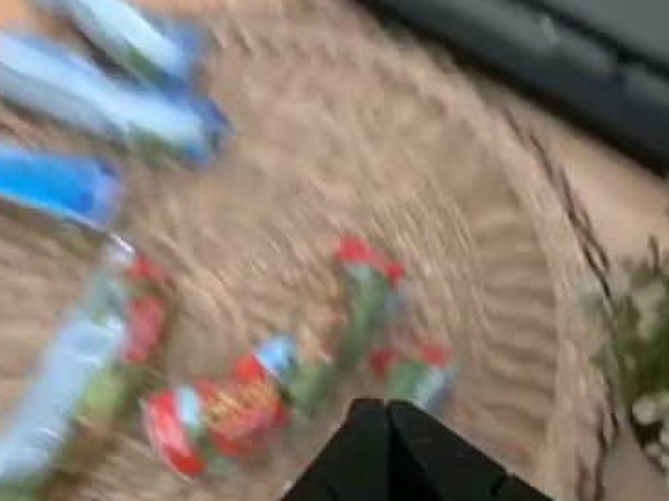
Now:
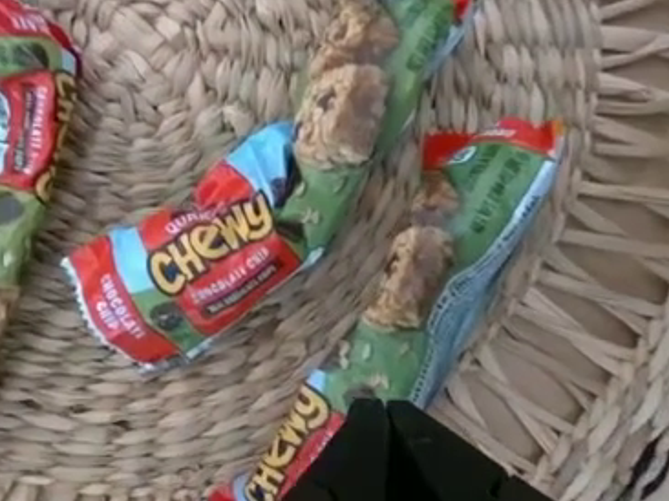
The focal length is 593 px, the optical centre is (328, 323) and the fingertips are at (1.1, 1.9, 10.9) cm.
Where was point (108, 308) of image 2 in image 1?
[167, 433]
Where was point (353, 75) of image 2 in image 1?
[332, 316]
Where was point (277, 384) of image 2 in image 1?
out of view
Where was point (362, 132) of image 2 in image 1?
[333, 345]
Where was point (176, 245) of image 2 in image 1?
[214, 398]
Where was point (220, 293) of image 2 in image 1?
[238, 431]
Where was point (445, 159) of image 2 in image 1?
[385, 367]
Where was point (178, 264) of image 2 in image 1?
[216, 410]
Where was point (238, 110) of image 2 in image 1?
[265, 330]
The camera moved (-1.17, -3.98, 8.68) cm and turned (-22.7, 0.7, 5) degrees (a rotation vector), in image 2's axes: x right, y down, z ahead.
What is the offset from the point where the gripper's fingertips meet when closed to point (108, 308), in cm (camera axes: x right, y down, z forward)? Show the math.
Same point in image 1: (167, 433)
Lens distortion: small
Corrected for the turn = (167, 433) rotated by (22.7, -0.7, -5) degrees = (159, 209)
Disparity in y = 209 - 308 = -99 px
Pixels from centre = 209 - 323 = -114 px
Depth = (focal length × move down - pixels from centre × move ahead) / disparity = (593 × (-3.98) - (-114) × 8.68) / (-99) = (-2360.14 - (-989.52)) / (-99) = -1370.62 / (-99) = 13.8 cm
Right of the camera = (x - centre x) × depth / focal length = (108 - 328) × 13.8 / 593 = -5.1 cm
Down from the camera = (y - centre y) × depth / focal length = (308 - 323) × 13.8 / 593 = -0.3 cm
From the fingertips = (right, down, depth) - fingertips = (-5.1, -0.3, 13.8) - (1.1, 1.9, 10.9) = (-6.2, -2.2, 2.9) cm
Between the fingers? no
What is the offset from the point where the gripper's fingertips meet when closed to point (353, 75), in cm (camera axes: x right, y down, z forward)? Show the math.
Same point in image 1: (332, 316)
Lens distortion: small
Corrected for the turn = (332, 316) rotated by (22.7, -0.7, -5) degrees = (313, 67)
Disparity in x = 313 - 353 = -40 px
Pixels from centre = 313 - 328 = -15 px
Depth = (focal length × move right - pixels from centre × move ahead) / disparity = (593 × (-1.17) - (-15) × 8.68) / (-40) = (-693.81 - (-130.2)) / (-40) = -563.61 / (-40) = 14.1 cm
Right of the camera = (x - centre x) × depth / focal length = (353 - 328) × 14.1 / 593 = 0.6 cm
Down from the camera = (y - centre y) × depth / focal length = (75 - 323) × 14.1 / 593 = -5.9 cm
From the fingertips = (right, down, depth) - fingertips = (0.6, -5.9, 14.1) - (1.1, 1.9, 10.9) = (-0.5, -7.8, 3.2) cm
Between the fingers? no
